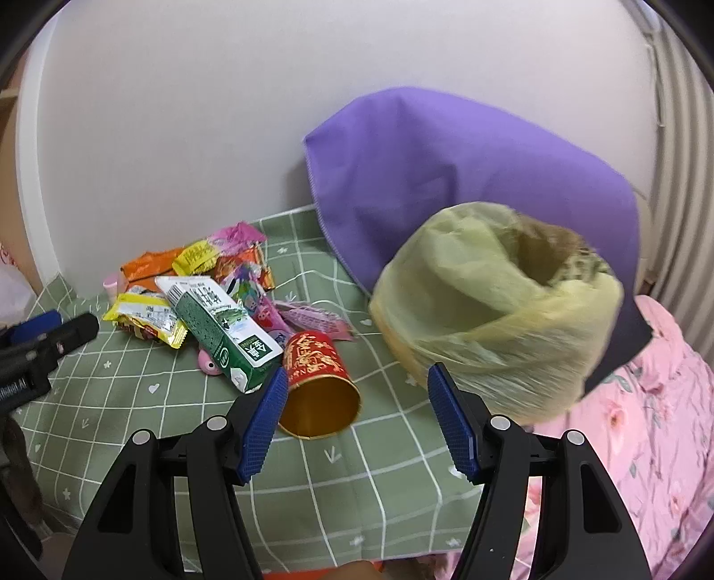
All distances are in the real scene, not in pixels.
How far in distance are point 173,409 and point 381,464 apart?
0.213 meters

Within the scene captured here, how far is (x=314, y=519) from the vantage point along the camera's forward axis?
0.157 metres

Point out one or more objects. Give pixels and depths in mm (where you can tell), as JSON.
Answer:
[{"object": "red cup", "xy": [319, 383]}, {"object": "yellow bag", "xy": [496, 312], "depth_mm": 172}, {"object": "carton", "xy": [222, 330], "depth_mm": 235}, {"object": "purple cloth", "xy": [446, 178], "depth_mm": 342}]

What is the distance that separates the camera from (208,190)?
1.212 ft

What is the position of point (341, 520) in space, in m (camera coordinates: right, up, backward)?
(-0.012, -0.167, -0.158)

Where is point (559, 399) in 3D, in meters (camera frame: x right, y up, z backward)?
(0.171, -0.085, -0.176)

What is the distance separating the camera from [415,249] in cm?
26.9

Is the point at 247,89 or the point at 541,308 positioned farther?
the point at 247,89

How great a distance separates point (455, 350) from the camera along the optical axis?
18.9 cm

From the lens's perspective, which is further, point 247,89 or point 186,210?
point 186,210

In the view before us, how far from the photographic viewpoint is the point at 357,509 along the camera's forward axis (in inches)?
6.53

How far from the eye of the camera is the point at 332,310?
1.039ft

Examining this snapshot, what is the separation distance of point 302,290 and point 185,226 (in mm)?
252

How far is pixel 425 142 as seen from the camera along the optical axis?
33.8cm

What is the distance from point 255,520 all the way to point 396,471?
0.120 m

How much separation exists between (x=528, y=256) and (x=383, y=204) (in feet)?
0.690

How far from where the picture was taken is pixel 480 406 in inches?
3.28

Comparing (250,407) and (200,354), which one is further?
(200,354)
